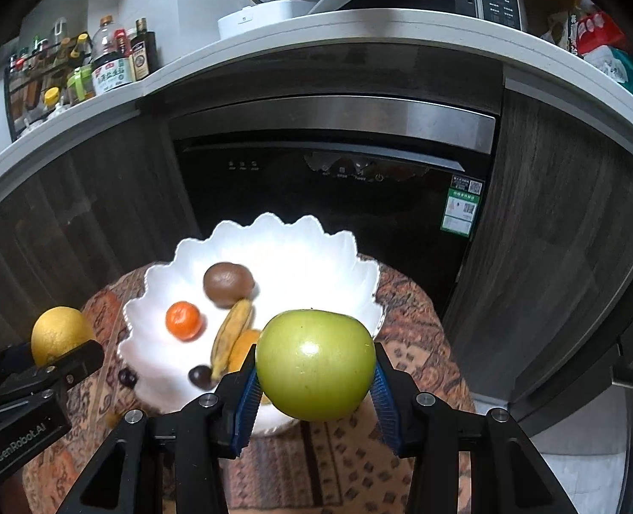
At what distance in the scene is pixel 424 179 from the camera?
320mm

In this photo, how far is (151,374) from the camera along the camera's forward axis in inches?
8.08

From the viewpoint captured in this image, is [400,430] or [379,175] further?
[379,175]

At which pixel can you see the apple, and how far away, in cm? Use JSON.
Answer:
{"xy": [315, 363], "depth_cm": 8.1}

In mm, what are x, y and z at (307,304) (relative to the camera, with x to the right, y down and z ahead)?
(-10, 56, 307)

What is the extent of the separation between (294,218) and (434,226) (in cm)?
24.1

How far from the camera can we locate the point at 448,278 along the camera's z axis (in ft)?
1.29

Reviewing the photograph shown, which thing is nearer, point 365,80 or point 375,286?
point 375,286

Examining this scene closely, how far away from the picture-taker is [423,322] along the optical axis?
0.927 feet

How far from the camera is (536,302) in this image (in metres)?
0.32

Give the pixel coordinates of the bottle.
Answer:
[112, 68]

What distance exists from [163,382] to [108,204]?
0.43 metres

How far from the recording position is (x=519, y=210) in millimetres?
270

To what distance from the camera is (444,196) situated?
0.32 m

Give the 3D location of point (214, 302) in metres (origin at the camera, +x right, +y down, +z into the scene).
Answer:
(-0.125, 0.053, 0.301)

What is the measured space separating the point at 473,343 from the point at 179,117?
2.477 ft

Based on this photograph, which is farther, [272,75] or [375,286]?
[272,75]

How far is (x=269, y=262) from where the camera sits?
1.138ft

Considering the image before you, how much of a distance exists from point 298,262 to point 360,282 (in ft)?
0.32
